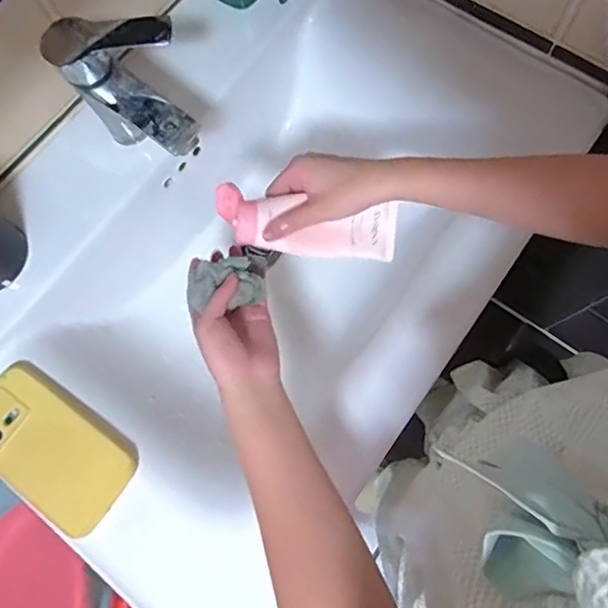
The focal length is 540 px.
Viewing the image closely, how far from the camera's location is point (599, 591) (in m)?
0.206

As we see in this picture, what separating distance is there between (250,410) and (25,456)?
0.843 ft

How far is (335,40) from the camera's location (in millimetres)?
676

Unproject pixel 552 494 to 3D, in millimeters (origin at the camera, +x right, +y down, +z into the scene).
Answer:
(115, 87, 257)

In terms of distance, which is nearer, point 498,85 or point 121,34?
point 121,34

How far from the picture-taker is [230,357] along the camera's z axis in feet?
1.511

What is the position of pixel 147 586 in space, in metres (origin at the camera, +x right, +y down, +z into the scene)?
(-0.139, 0.251, 0.529)

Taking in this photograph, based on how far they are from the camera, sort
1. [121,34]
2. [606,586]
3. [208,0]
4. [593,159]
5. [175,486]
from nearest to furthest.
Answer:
[606,586] → [593,159] → [121,34] → [175,486] → [208,0]

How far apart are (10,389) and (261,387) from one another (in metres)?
0.283

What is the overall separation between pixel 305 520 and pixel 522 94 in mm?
505

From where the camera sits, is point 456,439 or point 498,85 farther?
point 498,85

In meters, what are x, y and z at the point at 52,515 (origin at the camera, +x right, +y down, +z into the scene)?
(-0.231, 0.192, 0.542)

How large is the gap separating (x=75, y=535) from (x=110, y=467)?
2.47 inches

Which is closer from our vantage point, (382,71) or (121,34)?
(121,34)

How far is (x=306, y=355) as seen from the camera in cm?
67.1

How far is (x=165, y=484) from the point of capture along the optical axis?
0.554 m

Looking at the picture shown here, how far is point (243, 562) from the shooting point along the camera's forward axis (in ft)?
1.791

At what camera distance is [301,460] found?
1.416 feet

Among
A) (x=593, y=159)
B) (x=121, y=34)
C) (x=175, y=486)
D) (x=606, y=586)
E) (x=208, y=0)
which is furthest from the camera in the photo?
(x=208, y=0)

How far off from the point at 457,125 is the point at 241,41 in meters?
0.294

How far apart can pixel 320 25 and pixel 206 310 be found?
43.2 centimetres

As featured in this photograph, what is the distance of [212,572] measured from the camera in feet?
1.770

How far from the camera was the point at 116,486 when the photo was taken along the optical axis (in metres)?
0.551
